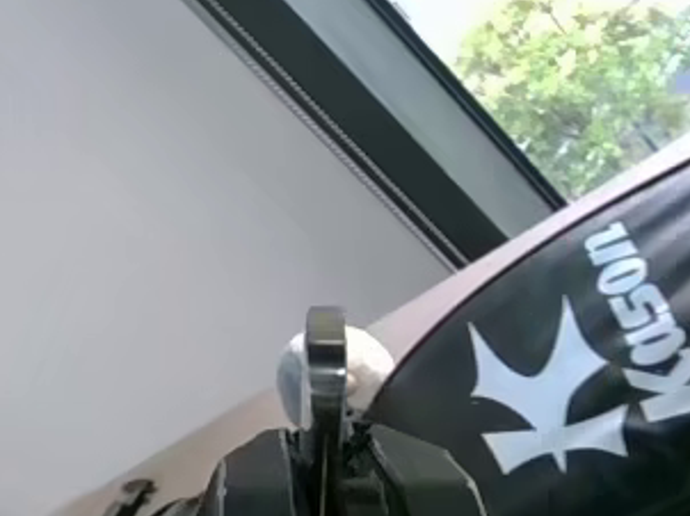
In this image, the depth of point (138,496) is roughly 70.8cm.
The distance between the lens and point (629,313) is 39.1cm.
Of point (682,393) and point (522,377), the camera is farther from point (522,377).
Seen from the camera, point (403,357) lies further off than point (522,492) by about 13.2cm.
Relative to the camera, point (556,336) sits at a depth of 41.5cm.
